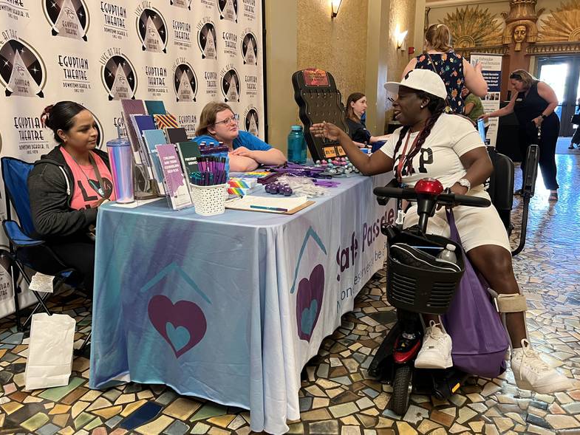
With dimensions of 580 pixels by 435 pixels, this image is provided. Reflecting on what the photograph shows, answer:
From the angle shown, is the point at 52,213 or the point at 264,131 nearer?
the point at 52,213

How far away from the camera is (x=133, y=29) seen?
9.40 ft

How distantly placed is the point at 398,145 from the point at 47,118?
5.79 feet

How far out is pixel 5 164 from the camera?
2.20m

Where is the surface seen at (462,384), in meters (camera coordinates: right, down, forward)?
(0.76, 0.73, 1.95)

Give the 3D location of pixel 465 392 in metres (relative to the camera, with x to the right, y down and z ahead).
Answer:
(0.75, 0.74, 1.90)

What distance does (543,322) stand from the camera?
2521 mm

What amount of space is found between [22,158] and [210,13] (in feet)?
6.22

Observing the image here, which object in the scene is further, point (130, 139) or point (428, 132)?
point (428, 132)

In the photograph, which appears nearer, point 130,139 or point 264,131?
point 130,139

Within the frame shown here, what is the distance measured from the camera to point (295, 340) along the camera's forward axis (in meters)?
1.70

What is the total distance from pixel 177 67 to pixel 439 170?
7.02ft

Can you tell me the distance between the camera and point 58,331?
1904mm

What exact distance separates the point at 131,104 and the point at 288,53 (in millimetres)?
3089

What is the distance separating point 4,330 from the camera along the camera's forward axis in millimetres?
2462

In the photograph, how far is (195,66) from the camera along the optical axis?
11.3 feet

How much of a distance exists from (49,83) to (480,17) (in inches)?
510

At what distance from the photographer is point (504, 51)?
12481 millimetres

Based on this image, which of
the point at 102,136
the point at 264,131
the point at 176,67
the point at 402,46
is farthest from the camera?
the point at 402,46

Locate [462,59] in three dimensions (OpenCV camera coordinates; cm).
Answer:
(113, -104, 294)

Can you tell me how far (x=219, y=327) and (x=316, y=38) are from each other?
14.3 ft

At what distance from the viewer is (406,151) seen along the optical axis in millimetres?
2090

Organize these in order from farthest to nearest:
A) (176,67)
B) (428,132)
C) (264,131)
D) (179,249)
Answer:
(264,131) > (176,67) > (428,132) > (179,249)
